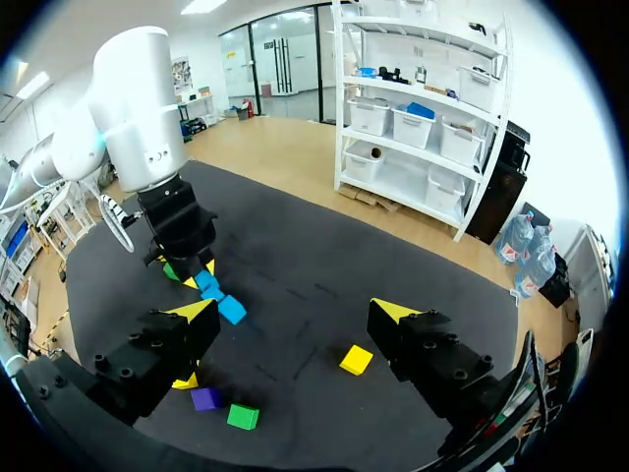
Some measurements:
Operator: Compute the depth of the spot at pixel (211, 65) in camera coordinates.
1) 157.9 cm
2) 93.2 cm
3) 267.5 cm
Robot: 3
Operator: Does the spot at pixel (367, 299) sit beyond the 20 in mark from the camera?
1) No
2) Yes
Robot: 1
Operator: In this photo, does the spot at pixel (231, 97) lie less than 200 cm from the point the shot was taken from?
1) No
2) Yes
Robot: 1
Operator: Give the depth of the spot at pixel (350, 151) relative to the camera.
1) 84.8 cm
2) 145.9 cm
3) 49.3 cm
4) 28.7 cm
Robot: 2
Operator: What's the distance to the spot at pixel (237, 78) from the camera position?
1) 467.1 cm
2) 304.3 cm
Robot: 2
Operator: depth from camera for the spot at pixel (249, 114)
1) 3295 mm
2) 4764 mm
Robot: 1
